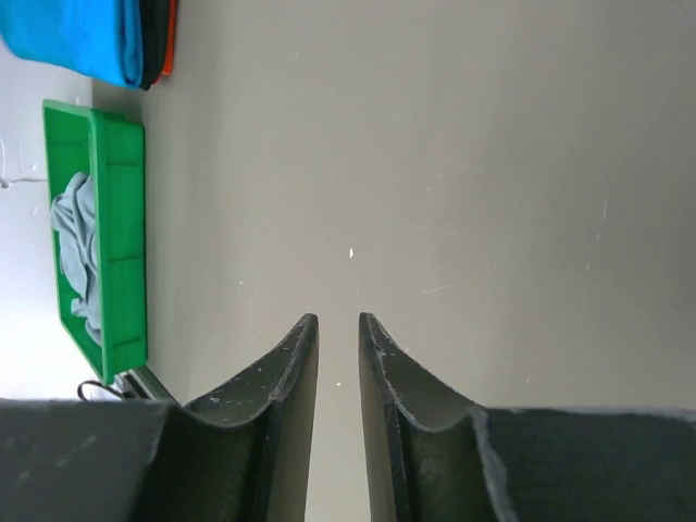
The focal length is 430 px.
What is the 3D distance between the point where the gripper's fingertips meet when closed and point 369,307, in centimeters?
15.7

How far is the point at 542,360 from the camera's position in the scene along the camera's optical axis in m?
0.222

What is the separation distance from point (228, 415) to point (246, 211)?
347 millimetres

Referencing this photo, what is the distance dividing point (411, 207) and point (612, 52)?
0.415 feet

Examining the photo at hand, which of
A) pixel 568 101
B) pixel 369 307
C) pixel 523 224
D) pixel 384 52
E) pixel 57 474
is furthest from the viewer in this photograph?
pixel 369 307

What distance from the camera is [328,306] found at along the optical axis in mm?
335

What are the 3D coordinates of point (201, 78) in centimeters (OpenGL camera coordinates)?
(-14.7, 18.7, -42.5)

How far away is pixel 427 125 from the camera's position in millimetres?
252

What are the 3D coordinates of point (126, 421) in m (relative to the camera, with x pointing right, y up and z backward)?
(-0.017, -0.012, -0.033)

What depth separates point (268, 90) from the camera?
35.3 cm

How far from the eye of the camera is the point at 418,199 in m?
0.264

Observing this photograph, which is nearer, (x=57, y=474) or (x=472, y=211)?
(x=57, y=474)

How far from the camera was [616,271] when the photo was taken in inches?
7.61

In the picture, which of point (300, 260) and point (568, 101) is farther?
point (300, 260)

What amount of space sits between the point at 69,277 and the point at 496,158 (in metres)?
0.695

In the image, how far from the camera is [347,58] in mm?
289

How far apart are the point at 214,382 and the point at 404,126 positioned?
0.368 m

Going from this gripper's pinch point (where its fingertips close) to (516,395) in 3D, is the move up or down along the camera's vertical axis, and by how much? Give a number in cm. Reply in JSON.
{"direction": "down", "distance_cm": 5.2}

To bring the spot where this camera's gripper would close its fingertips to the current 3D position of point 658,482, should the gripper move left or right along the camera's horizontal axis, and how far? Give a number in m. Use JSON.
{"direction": "right", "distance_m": 0.026}

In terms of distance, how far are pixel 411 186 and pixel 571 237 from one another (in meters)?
0.098

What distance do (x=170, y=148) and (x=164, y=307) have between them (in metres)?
0.207

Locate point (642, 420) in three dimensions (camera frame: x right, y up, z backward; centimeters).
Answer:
(2.3, -1.2, -3.3)

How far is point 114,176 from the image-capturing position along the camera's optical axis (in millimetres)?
519

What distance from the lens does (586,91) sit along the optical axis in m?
0.192

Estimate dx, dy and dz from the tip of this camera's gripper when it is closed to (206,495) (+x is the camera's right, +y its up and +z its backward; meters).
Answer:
(-0.010, -0.003, 0.108)

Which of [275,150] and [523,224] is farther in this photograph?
[275,150]

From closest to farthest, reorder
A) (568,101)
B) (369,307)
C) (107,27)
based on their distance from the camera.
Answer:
(568,101)
(369,307)
(107,27)
